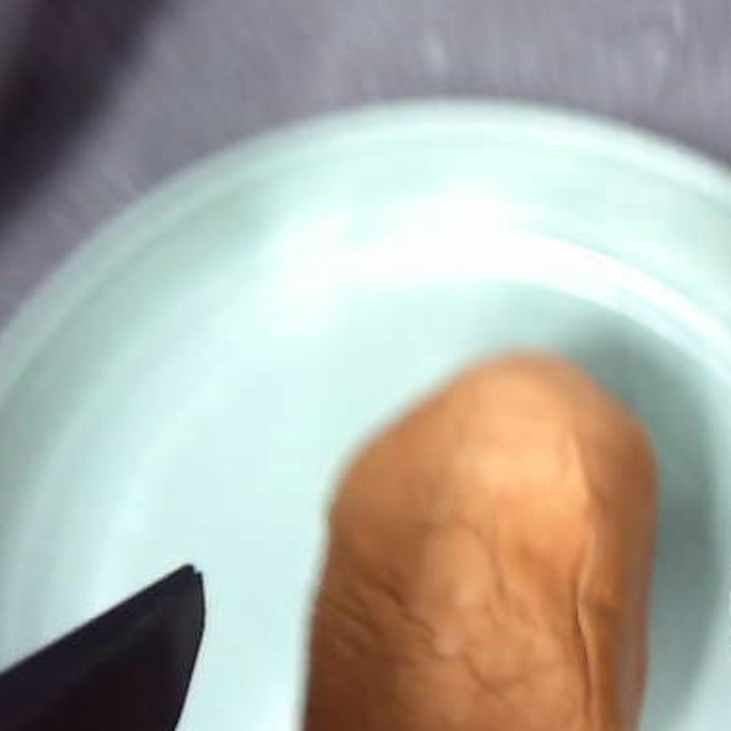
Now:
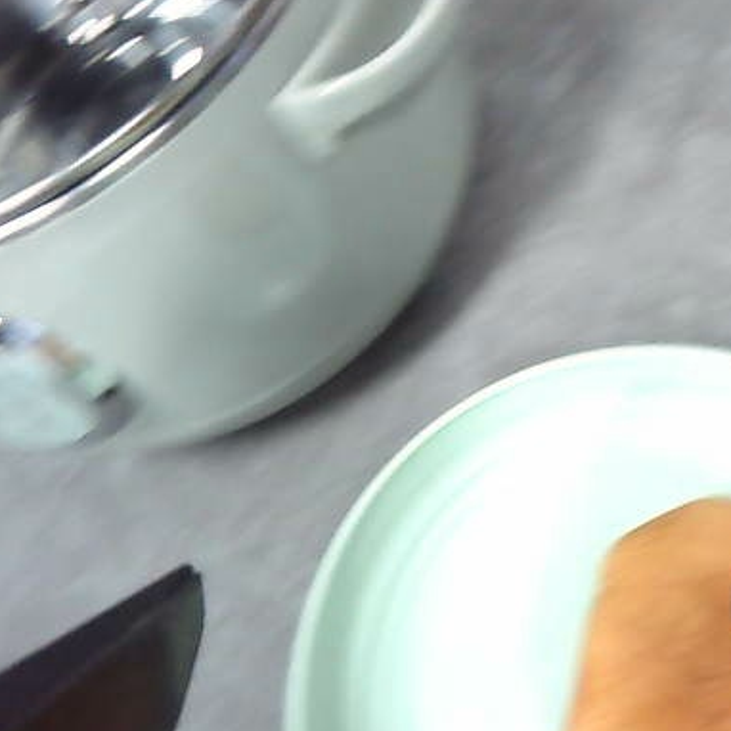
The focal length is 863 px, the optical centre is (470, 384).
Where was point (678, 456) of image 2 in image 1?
[452, 280]
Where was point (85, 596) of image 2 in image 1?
out of view
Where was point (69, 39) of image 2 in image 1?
out of view
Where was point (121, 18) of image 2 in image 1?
out of view
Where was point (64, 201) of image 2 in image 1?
out of view
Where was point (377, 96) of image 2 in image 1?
out of view
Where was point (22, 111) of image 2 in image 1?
out of view
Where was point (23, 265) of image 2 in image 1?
out of view
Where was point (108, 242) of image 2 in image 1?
out of view
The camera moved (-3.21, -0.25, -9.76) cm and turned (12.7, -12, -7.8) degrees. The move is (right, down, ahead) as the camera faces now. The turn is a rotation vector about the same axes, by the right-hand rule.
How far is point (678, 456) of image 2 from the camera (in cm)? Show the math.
In image 1: (452, 280)
Lens distortion: small
Without the rotation = (452, 280) rotated by (-12.7, 12, 7.8) degrees = (636, 483)
Parallax in x = 636 - 678 = -42 px
Pixels from centre = 636 - 470 = 166 px
Depth = (focal length * move right - pixels from centre * move ahead) / parallax = (863 * (-3.21) - 166 * (-9.76)) / (-42) = (-2770.23 - (-1620.16)) / (-42) = -1150.07 / (-42) = 27.4 cm
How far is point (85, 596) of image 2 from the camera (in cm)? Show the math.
In image 1: out of view, so can't triangulate
Depth ≈ 32.4 cm
